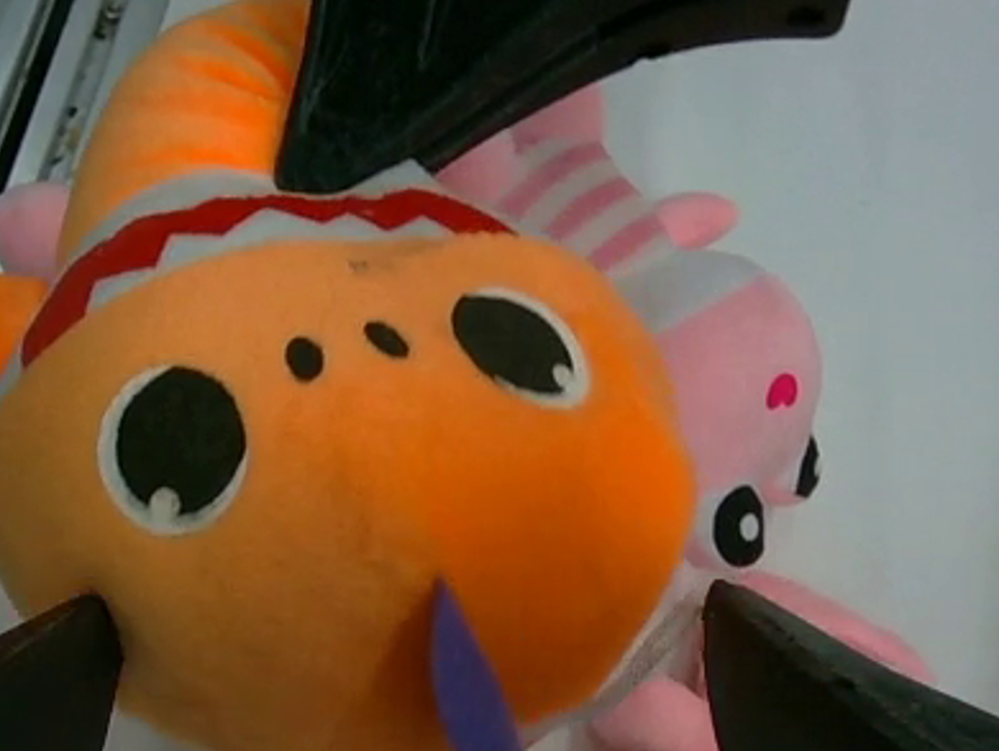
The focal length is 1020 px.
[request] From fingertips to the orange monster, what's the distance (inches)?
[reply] 1 inch
